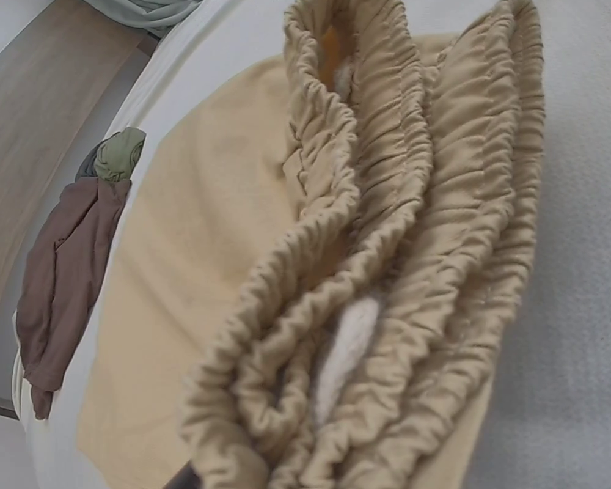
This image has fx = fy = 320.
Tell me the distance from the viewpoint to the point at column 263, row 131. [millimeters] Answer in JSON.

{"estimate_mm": 134}

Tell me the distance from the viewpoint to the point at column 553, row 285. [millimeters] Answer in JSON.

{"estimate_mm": 65}

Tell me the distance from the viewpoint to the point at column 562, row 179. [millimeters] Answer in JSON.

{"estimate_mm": 70}

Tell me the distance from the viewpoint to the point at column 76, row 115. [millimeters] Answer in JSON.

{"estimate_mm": 861}

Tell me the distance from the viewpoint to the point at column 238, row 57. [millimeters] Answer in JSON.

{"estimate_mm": 296}

